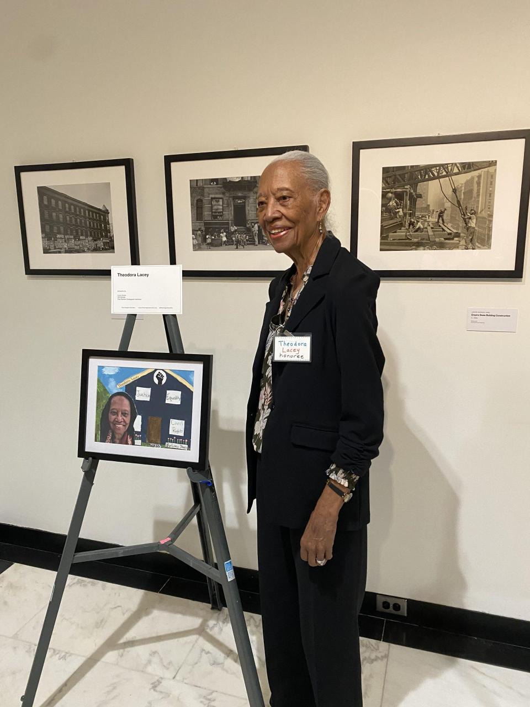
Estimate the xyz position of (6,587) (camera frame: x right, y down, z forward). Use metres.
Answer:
(-1.19, 1.08, 2.24)

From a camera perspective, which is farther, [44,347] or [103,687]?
[44,347]

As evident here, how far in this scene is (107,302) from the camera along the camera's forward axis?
2152 millimetres

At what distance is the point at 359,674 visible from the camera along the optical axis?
1.33m

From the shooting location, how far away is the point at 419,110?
162 cm

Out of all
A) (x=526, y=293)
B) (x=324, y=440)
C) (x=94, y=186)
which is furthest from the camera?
(x=94, y=186)

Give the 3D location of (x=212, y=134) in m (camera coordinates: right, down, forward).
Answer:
(-0.20, -0.83, 1.85)

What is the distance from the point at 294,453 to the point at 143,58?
1.63 m

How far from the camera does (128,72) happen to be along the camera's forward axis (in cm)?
191

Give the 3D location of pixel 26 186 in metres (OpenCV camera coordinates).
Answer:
(-1.04, -0.73, 2.12)

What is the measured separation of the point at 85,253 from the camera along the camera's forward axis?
6.88 ft

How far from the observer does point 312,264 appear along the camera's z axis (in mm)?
1250

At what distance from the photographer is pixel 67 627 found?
2008mm

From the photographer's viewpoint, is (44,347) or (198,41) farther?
(44,347)

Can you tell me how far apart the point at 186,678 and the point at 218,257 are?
1556 millimetres

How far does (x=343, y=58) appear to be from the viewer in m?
1.66

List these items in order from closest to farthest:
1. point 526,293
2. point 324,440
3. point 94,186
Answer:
point 324,440
point 526,293
point 94,186

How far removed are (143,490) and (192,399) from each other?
1.00 meters

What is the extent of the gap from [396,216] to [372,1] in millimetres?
692

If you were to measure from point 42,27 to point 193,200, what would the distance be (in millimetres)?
957

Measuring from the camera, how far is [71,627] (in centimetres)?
201

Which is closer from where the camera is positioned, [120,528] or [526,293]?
[526,293]

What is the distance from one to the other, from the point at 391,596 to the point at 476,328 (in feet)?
3.71
